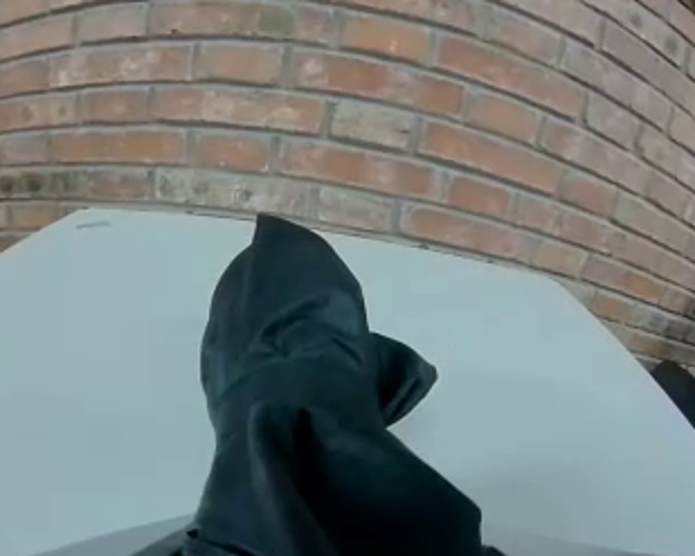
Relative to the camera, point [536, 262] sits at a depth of 54.7cm.
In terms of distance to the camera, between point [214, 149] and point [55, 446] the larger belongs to point [214, 149].
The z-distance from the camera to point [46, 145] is 40.4cm.
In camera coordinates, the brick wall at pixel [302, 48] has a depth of 40.5cm.
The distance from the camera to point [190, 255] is 35.7cm.
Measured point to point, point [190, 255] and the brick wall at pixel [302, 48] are 29.5cm apart.
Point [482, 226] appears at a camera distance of 51.7cm.
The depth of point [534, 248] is 53.7cm.
